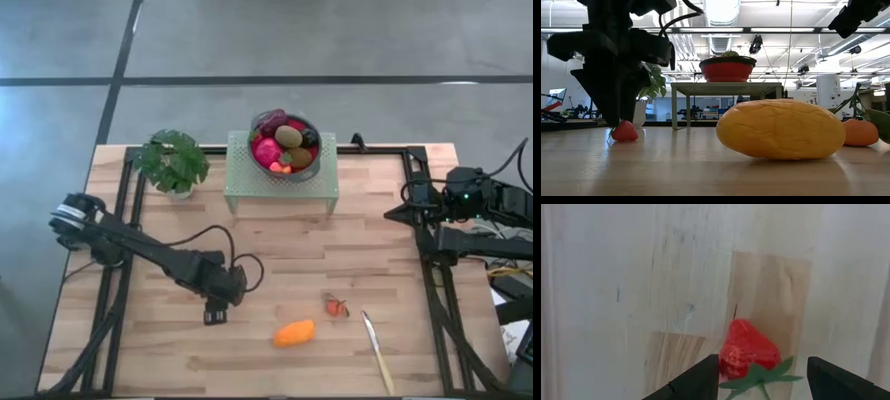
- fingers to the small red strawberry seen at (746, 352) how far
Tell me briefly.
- The separation between the fingertips and the small red strawberry seen at (746, 352) measures 1.3 centimeters.
